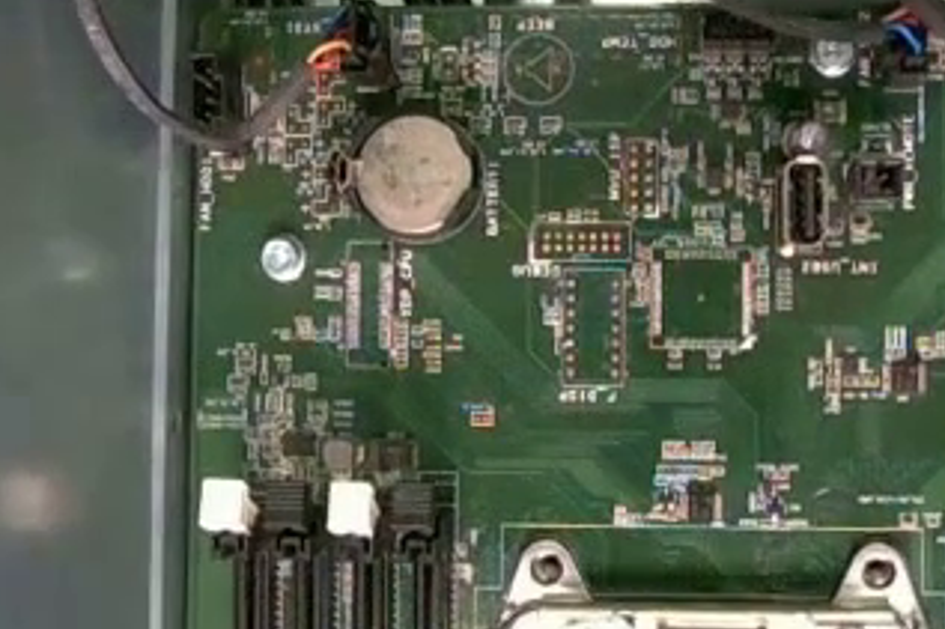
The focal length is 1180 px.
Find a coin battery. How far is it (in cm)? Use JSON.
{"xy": [412, 171], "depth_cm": 19.8}
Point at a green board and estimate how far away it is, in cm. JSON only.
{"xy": [886, 314], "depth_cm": 20.0}
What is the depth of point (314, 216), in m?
0.20
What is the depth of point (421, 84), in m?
0.20
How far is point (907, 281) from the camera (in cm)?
20.0
